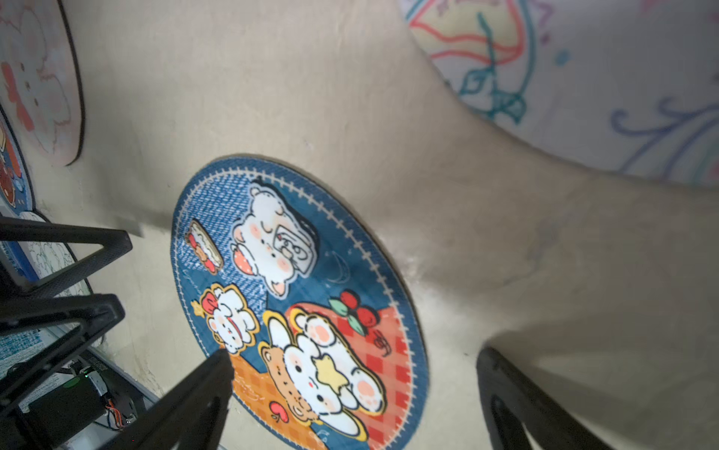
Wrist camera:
Pixel 630,262 — depth in mm? Tell me briefly. Answer: It's roughly 70 mm from the lens.
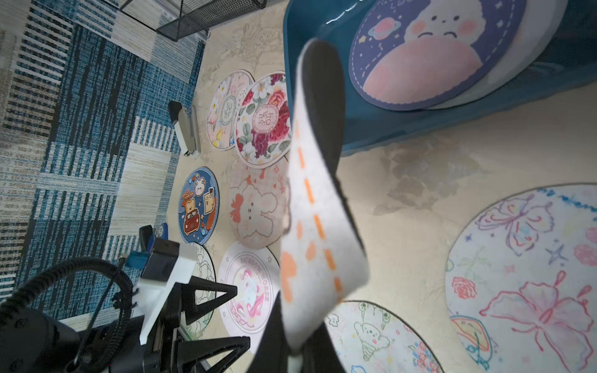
Pixel 301,318 — depth in mm? Tell me briefly. Answer: It's roughly 75 mm from the lens.
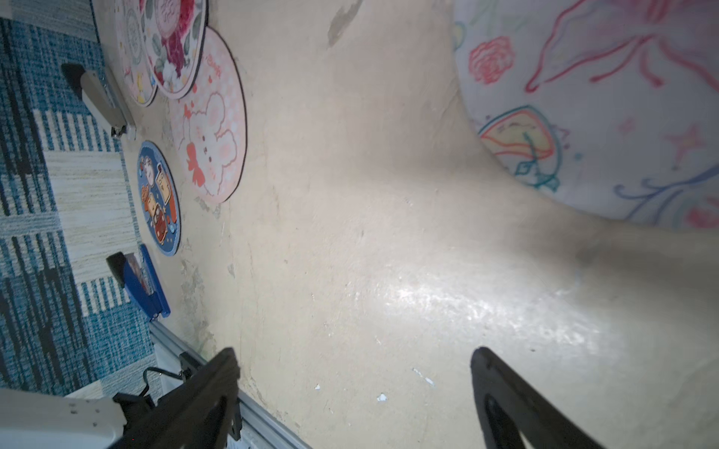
Pixel 166,235 — depth in mm? Tell me briefly. Answer: It's roughly 439 mm from the lens.
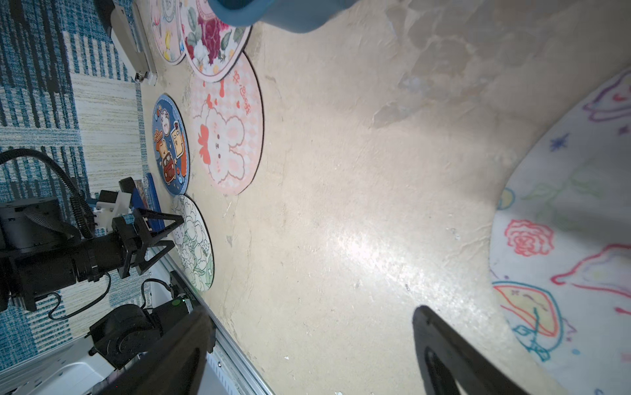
Pixel 101,118 — depth in mm? Tell me briefly. Answer: It's roughly 526 mm from the lens.
